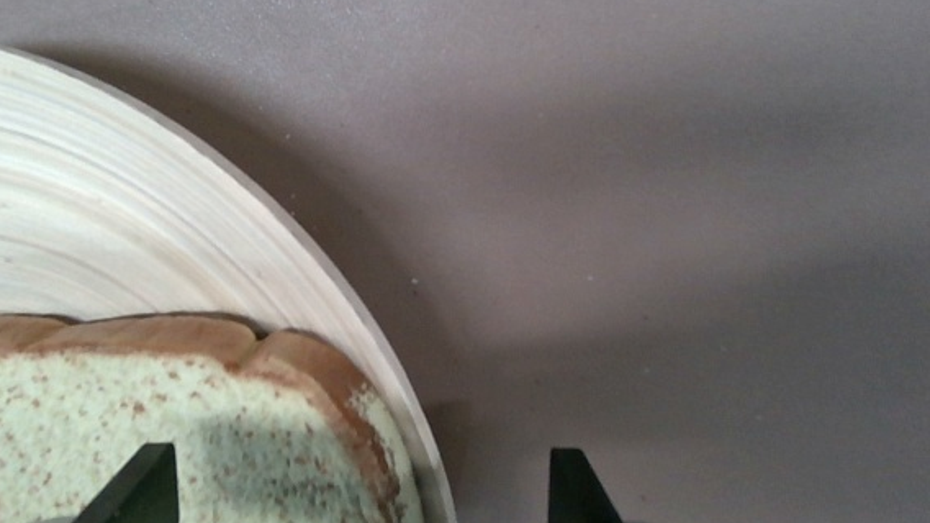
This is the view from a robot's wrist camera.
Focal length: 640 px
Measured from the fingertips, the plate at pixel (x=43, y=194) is 11cm away.
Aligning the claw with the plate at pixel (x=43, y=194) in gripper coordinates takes 9cm left and 7cm up.
